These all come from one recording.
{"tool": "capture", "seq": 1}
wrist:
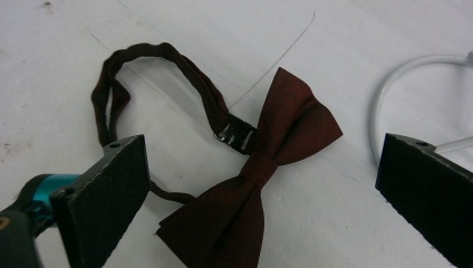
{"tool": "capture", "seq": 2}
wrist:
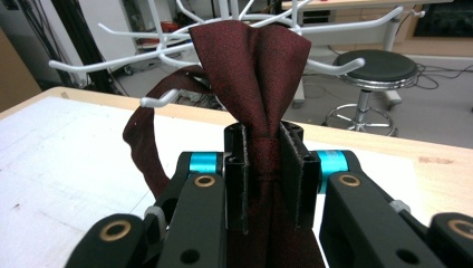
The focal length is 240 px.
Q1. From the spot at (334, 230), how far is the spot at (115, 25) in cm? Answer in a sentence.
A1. In the real scene, the spot at (334, 230) and the spot at (115, 25) are separated by 253.0 centimetres, point to point.

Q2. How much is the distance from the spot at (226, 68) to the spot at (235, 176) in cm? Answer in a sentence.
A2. The spot at (226, 68) and the spot at (235, 176) sit about 4.4 centimetres from each other.

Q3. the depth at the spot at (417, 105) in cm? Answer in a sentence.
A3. Relative to the camera, the spot at (417, 105) sits at a depth of 153.5 centimetres.

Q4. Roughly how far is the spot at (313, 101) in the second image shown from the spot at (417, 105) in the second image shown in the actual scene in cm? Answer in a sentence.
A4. The direct distance between the spot at (313, 101) in the second image shown and the spot at (417, 105) in the second image shown works out to 64.5 centimetres.

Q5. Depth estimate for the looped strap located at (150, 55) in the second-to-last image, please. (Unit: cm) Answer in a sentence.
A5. Measured from the camera, the looped strap located at (150, 55) in the second-to-last image is 17.0 centimetres away.

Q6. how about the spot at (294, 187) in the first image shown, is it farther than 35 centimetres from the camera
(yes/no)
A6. no

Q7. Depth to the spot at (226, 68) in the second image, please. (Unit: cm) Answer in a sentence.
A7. Along the camera's viewing axis, the spot at (226, 68) in the second image is 9.6 centimetres out.

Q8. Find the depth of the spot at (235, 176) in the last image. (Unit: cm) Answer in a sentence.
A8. The spot at (235, 176) in the last image sits 7.8 centimetres from the camera.

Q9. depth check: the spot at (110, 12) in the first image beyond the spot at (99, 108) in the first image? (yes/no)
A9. yes

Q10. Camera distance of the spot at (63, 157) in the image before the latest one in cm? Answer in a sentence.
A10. The spot at (63, 157) in the image before the latest one has a depth from the camera of 14.9 centimetres.

